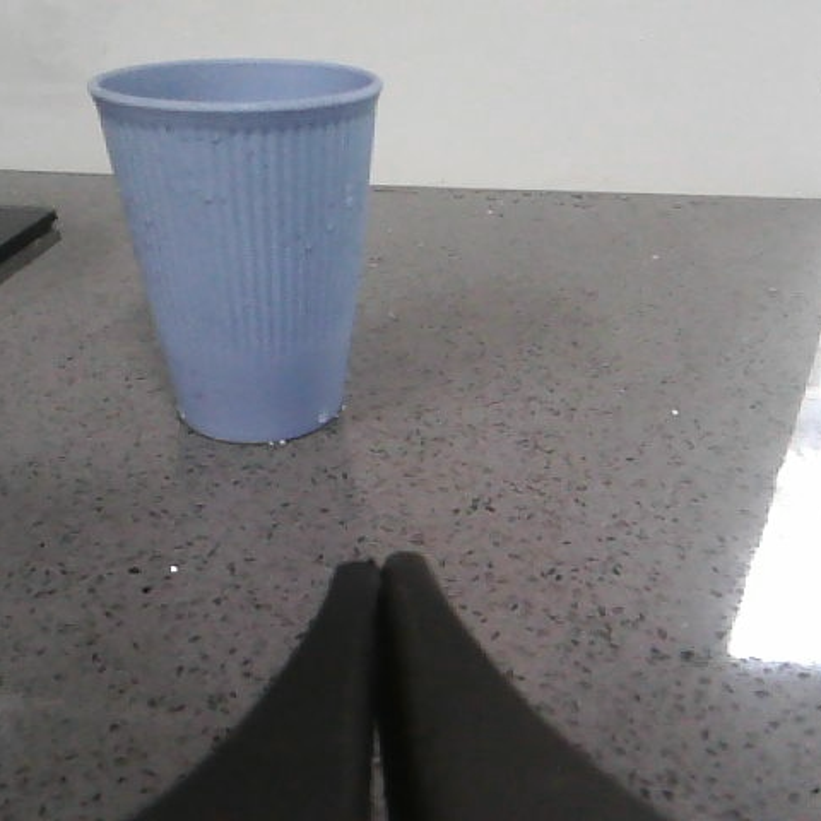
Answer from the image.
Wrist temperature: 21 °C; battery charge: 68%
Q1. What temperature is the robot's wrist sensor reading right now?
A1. The wrist temperature reading is 21 °C.

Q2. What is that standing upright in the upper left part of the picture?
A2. A cup

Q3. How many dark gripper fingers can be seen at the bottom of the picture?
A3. Two

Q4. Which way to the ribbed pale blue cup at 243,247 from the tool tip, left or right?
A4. left

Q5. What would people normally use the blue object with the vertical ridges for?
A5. It is normally used for drinking.

